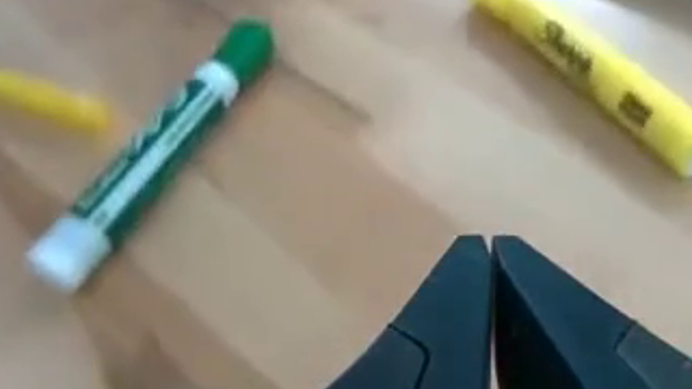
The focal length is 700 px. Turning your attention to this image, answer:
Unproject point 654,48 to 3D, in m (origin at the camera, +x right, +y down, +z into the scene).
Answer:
(0.116, -0.055, 0.250)

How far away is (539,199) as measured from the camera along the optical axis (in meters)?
0.222

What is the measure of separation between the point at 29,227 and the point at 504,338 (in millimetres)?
213

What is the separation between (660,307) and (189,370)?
136 mm

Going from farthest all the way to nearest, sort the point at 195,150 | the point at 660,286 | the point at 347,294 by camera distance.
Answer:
the point at 195,150
the point at 347,294
the point at 660,286

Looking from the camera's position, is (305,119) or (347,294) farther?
(305,119)

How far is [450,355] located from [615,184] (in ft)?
0.561

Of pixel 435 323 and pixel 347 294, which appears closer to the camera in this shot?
pixel 435 323

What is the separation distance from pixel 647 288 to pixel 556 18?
0.104 meters

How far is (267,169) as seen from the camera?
253mm

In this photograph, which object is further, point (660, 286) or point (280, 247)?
point (280, 247)

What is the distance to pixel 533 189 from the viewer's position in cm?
22.5

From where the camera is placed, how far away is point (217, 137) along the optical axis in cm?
26.7

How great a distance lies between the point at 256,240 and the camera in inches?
9.26

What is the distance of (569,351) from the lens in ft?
0.224

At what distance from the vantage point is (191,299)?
0.227 metres

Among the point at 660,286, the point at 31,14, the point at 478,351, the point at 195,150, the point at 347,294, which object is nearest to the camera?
the point at 478,351

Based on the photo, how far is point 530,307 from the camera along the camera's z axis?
3.12 inches

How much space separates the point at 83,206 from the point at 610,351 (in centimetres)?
20.0

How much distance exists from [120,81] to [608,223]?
0.200 metres

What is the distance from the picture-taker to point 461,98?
0.836 ft

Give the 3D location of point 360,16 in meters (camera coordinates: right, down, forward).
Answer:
(0.006, -0.075, 0.294)

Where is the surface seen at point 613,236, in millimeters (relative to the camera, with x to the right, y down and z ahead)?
(82, 13, 208)
